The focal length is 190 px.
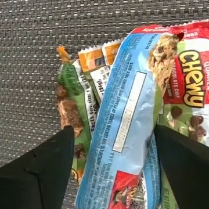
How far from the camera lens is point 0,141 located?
183 mm

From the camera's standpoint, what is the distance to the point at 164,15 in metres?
0.12

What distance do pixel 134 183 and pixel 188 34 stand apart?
0.307 feet

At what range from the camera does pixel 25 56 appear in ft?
0.52

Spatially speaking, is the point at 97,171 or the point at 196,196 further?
the point at 97,171

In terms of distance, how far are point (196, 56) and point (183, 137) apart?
5.2 centimetres

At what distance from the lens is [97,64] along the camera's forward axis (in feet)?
0.39

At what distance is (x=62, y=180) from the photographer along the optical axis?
0.267 feet

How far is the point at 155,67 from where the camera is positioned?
0.10 metres

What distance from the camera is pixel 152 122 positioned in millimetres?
103

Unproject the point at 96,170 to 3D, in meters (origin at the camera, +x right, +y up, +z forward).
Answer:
(-0.005, -0.037, 0.107)

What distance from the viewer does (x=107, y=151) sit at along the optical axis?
0.346 ft

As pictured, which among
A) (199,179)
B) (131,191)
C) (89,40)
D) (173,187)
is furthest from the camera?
(89,40)

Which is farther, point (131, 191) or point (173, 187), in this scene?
point (131, 191)

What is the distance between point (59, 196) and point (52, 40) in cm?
11.5

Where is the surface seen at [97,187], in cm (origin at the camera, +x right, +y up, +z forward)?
(-0.4, -4.7, 10.7)

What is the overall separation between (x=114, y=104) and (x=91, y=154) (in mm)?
33
